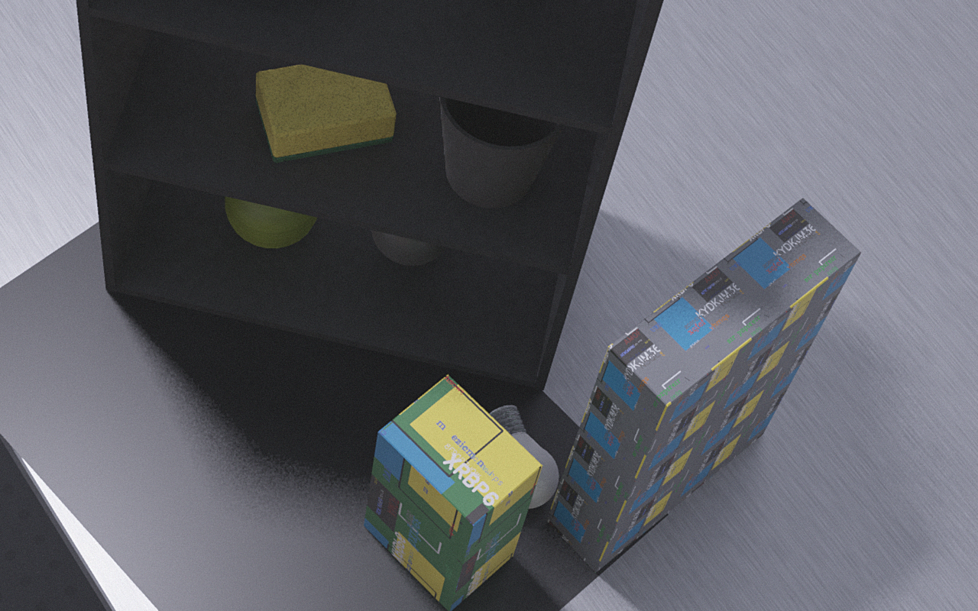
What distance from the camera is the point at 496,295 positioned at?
159.5 centimetres

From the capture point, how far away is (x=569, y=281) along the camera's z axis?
4.658 ft

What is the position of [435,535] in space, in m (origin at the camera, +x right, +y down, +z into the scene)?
(-0.038, 0.162, 1.389)

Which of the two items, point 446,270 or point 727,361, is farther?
point 446,270

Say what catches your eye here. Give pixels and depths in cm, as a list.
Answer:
- box [449,492]: 133.4 cm

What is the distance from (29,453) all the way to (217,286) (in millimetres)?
199

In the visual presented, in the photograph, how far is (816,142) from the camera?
171.8 centimetres

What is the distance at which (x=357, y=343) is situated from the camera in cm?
156.1

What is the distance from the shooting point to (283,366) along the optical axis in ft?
5.086

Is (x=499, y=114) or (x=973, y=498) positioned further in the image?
(x=973, y=498)

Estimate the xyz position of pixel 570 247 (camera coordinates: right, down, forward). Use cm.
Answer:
(5.8, -4.1, 141.6)

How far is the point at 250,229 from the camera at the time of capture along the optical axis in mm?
1548

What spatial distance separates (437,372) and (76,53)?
42.3 centimetres

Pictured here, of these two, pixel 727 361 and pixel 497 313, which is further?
pixel 497 313

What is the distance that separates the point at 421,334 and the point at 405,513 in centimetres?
20.5

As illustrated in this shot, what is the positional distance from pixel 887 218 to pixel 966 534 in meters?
0.292

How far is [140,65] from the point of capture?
4.760 feet

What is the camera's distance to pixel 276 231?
154.6 cm
